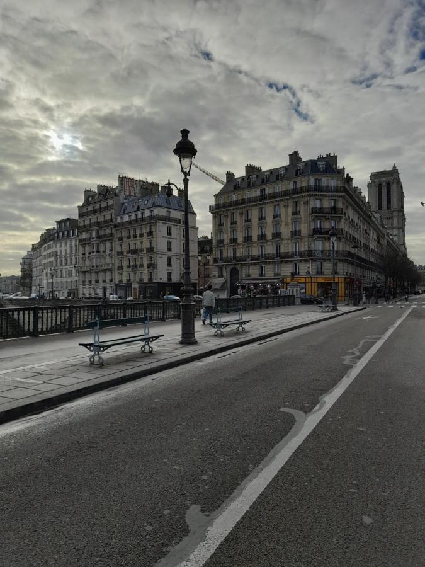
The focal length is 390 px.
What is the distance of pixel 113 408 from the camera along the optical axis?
17.9 feet

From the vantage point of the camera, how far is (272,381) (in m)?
6.86

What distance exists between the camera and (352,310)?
30312 mm

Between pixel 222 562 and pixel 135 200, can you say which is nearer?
pixel 222 562

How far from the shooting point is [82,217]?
3078 inches

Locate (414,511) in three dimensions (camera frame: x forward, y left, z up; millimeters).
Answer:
(2807, -1450, -1638)

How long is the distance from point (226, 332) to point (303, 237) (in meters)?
42.3

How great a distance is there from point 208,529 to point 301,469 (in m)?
1.19

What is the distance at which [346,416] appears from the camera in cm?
493

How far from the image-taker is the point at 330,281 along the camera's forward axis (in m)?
52.1

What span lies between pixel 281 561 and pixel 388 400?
3.90m

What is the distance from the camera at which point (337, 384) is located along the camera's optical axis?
6559 mm

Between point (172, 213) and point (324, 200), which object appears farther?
point (172, 213)

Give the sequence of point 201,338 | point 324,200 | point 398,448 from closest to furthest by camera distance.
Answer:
point 398,448
point 201,338
point 324,200

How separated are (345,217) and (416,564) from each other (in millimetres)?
56472

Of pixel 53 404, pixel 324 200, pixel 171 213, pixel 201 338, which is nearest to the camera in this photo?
pixel 53 404

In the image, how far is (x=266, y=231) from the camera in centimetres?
5797

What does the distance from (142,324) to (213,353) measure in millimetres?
7954

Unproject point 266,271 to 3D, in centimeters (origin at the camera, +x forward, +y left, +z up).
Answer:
(5731, -793, 171)

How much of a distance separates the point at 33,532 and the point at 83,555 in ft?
1.62

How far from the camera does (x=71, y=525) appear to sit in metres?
2.71

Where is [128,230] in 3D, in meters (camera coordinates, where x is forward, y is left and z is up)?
(68.38, 14.64, 9.30)

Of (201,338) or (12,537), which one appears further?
(201,338)
